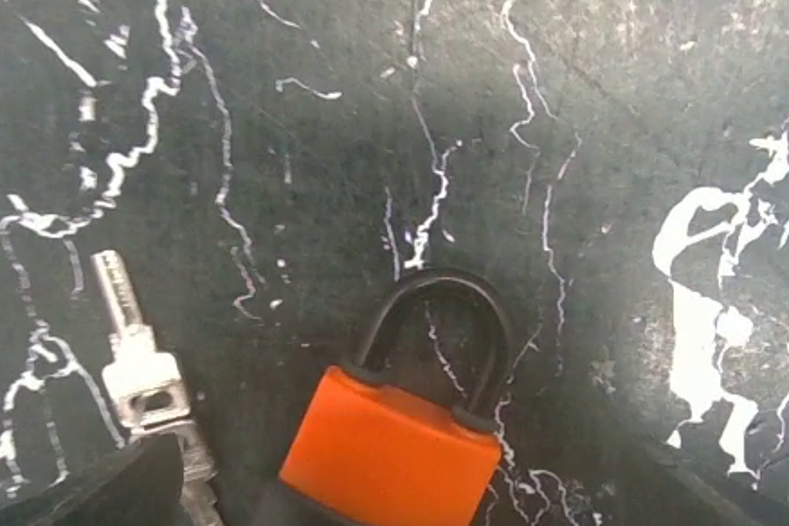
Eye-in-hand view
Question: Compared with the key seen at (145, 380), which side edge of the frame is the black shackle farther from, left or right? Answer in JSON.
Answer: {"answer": "left"}

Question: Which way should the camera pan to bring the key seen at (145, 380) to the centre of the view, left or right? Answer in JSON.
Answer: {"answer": "left"}

